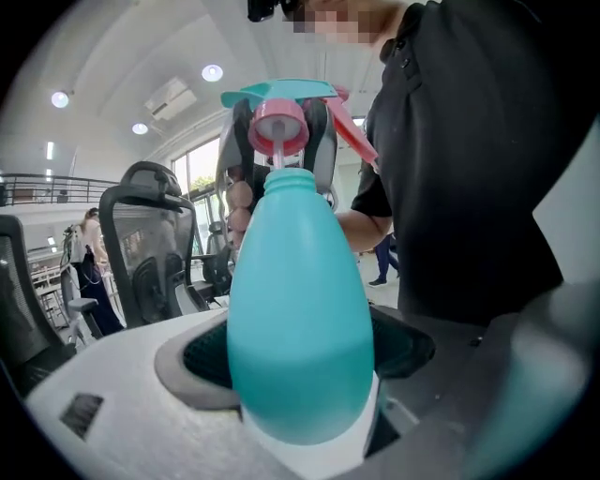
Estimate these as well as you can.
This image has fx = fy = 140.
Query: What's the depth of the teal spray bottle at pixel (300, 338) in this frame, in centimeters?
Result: 5.6
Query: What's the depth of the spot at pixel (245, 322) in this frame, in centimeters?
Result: 6.5
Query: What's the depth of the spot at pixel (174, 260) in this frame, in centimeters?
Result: 53.0
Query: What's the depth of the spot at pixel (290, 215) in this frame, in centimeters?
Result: 8.2
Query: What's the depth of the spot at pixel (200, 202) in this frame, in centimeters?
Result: 438.6
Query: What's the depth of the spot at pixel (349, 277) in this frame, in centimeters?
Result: 7.4
